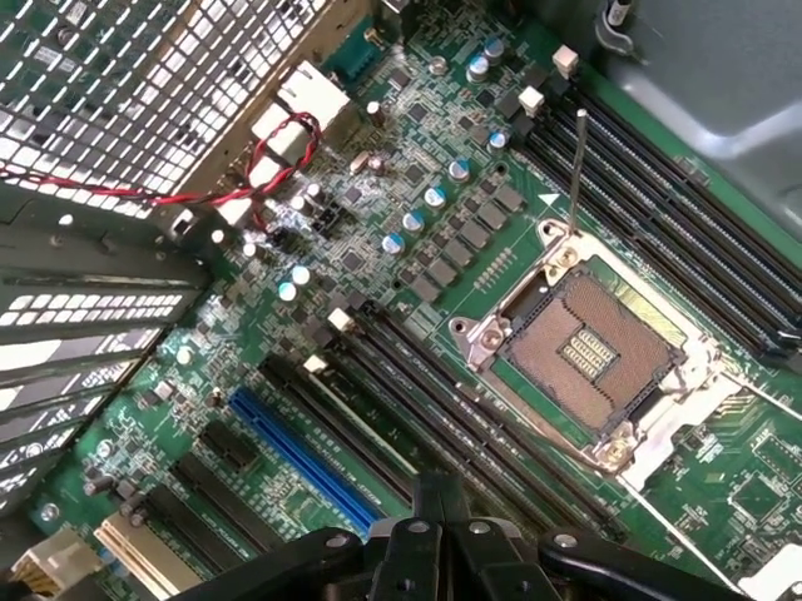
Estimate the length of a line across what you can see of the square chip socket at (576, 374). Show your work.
Physical span: about 8.0 cm
Opposite edges: (528, 427), (656, 288)
Apparent span = sqrt((656 - 528)^2 + (427 - 288)^2) = 189 px
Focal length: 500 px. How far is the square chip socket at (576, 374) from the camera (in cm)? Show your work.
Depth = focal length * physical span / apparent span = 500 * 8.0 / 189 = 21.2 cm
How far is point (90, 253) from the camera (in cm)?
15.6
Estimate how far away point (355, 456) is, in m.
0.21
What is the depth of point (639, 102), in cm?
20.4
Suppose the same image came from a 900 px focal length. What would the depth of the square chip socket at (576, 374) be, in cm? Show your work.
Depth = focal length * physical span / apparent span = 900 * 8.0 / 189 = 38.1 cm
